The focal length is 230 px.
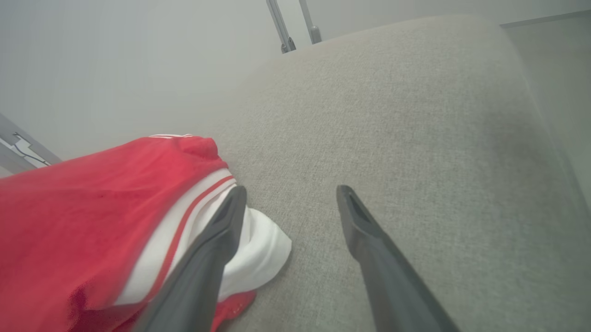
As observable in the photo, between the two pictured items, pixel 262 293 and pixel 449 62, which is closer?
pixel 262 293

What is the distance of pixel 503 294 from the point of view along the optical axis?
110 millimetres

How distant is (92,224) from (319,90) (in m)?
0.279

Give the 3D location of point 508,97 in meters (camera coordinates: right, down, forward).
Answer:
(0.197, -0.073, 0.200)

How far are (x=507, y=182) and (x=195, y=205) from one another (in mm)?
211

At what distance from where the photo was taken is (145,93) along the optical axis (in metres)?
0.590

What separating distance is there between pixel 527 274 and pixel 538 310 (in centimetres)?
1.8

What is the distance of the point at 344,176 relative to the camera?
0.608 feet

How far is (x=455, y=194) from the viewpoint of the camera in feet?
0.500

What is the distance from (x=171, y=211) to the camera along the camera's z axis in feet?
0.427

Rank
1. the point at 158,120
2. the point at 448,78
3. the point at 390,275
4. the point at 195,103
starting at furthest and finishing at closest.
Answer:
the point at 195,103 → the point at 158,120 → the point at 448,78 → the point at 390,275

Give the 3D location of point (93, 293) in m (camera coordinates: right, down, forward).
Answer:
(-0.073, 0.043, 0.078)

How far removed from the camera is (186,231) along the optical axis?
0.124 meters

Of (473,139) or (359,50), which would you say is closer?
(473,139)

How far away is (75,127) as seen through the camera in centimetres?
47.7

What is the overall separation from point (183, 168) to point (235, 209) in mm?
101

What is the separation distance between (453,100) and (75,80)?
27.11 inches

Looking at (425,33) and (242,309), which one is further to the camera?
(425,33)

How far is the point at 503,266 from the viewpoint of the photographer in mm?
119

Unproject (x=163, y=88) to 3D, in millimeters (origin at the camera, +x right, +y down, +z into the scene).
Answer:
(-369, -247, 627)

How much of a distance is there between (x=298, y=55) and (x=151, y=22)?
0.429m

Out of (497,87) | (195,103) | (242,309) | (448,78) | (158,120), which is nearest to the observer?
(242,309)

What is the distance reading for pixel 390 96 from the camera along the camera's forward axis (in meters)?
0.247
